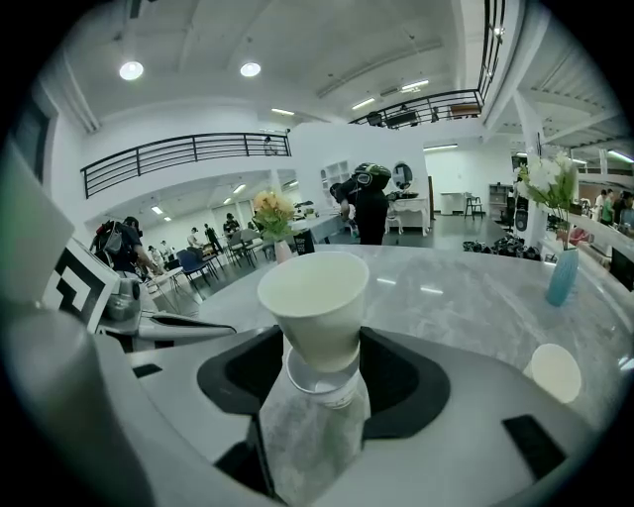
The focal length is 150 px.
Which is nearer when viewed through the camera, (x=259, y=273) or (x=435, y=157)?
(x=259, y=273)

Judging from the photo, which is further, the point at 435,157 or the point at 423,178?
the point at 435,157

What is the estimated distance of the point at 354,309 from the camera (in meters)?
0.07

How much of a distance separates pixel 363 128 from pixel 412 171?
1559mm

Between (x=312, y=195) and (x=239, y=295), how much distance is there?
168.34 inches

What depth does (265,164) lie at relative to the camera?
155.90 inches

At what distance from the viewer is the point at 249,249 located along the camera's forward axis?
9.951 feet

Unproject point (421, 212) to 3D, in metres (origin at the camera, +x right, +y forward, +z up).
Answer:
(1.993, 2.580, 0.871)

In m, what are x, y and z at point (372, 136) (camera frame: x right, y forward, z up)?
(1.185, 2.766, 2.736)

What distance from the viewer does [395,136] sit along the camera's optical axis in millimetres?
2535

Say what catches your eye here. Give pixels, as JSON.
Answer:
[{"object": "white paper cup", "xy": [315, 302]}]

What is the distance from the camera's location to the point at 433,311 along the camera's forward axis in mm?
235

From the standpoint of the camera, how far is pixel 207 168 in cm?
292.8

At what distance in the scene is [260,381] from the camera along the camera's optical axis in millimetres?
64

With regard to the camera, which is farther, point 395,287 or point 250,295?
point 250,295

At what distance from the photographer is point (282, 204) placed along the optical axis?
0.46 m

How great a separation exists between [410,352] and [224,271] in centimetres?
388.7

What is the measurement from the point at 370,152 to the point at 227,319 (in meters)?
3.88
